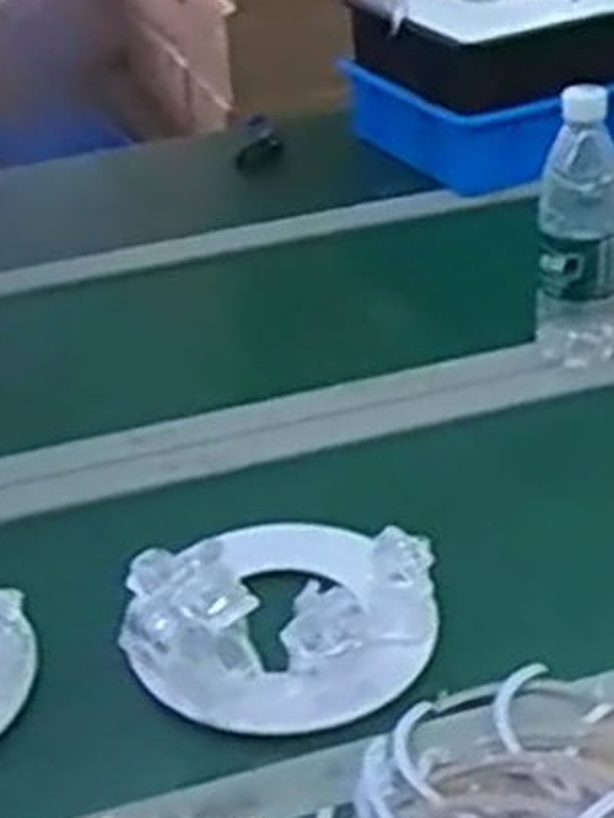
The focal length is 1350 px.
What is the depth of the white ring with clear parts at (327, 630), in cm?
84.5
